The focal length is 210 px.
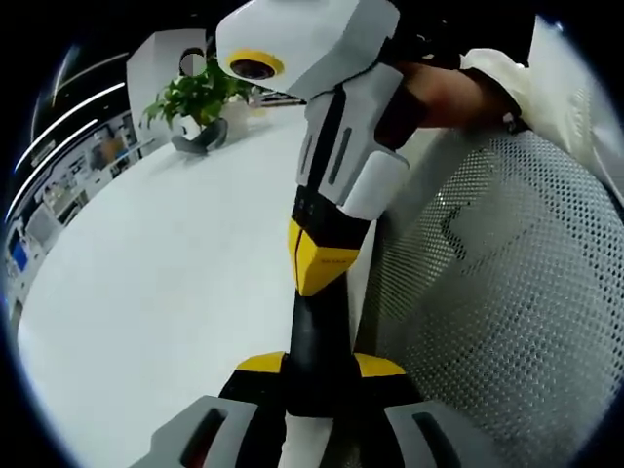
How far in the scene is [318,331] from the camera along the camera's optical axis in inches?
4.24

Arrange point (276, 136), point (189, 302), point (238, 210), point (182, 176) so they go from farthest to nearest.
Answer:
1. point (276, 136)
2. point (182, 176)
3. point (238, 210)
4. point (189, 302)

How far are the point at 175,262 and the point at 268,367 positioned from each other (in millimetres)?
176

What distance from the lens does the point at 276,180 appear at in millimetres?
301

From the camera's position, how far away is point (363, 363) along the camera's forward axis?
89 mm

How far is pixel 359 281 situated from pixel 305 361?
8.5 cm

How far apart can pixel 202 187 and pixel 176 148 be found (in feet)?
0.785

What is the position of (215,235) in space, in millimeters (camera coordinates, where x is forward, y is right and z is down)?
(216, -124, -17)

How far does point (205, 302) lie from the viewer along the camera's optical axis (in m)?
0.155

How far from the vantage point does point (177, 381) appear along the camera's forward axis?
10.3cm

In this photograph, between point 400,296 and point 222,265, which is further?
point 222,265

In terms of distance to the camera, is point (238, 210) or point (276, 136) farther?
point (276, 136)

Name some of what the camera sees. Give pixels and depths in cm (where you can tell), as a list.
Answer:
- potted plant [201, 93]: 37.7 cm
- white mesh chair [507, 293]
- wide white table [166, 273]: 17.6 cm
- long black remote control [315, 332]: 10.7 cm

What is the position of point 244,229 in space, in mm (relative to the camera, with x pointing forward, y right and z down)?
(221, -89, -23)

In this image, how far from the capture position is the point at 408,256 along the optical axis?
0.164 metres

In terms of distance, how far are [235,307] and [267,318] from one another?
1.19 inches

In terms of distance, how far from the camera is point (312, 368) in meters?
0.093

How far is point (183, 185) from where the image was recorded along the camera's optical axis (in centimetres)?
32.2
